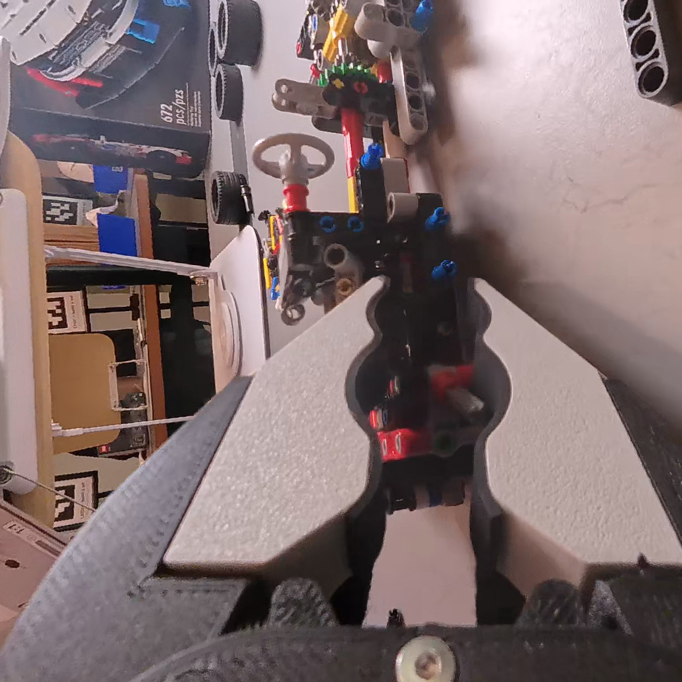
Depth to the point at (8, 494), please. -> 39 cm
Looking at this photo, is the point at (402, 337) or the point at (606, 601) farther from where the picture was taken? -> the point at (402, 337)
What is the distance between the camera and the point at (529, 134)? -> 13 cm
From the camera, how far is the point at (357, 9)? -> 17 cm
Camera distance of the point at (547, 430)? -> 8 cm
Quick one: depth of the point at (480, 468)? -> 7 cm
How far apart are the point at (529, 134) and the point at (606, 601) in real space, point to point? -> 12 cm
